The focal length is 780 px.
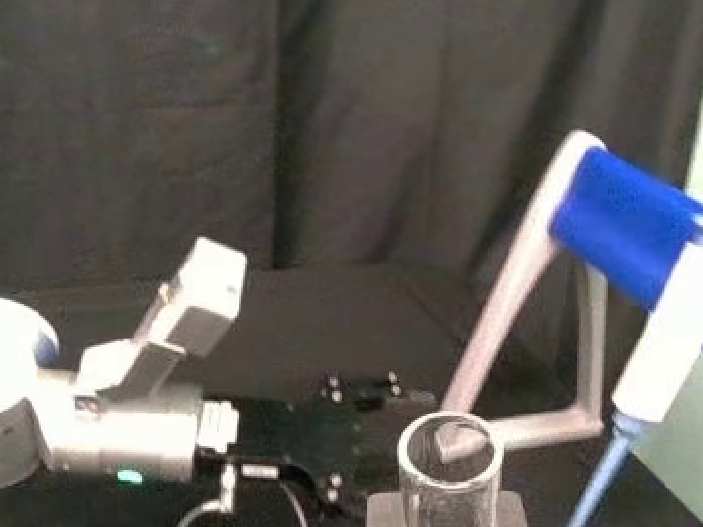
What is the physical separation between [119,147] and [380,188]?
0.291 metres

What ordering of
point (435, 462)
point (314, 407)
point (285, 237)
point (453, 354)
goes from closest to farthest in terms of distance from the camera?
point (435, 462) → point (314, 407) → point (453, 354) → point (285, 237)

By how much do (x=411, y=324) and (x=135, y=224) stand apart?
310mm

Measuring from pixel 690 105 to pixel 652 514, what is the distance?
491 mm

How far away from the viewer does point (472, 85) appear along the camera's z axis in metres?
0.864

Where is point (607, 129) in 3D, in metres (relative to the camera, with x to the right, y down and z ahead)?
(0.295, -0.155, 0.886)

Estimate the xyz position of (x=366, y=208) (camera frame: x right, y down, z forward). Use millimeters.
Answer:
(18, -64, 914)

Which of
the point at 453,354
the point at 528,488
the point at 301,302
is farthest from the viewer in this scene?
the point at 301,302

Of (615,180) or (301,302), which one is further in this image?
(301,302)

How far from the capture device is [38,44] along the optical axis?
0.728 meters

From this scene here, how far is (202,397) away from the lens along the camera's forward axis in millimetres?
470

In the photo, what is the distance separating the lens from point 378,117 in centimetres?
86.1

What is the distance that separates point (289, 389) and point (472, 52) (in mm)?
416

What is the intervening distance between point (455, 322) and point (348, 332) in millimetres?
120

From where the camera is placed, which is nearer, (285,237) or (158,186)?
(158,186)

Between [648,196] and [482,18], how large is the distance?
0.415 meters

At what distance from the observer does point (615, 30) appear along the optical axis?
33.17 inches

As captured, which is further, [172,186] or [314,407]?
[172,186]

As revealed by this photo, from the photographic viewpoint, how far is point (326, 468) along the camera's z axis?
0.454 metres

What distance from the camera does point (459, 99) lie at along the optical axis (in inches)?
34.23

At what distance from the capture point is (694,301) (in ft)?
1.316

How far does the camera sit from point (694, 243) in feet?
1.323

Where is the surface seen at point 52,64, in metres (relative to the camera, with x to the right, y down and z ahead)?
(-0.278, -0.186, 0.738)
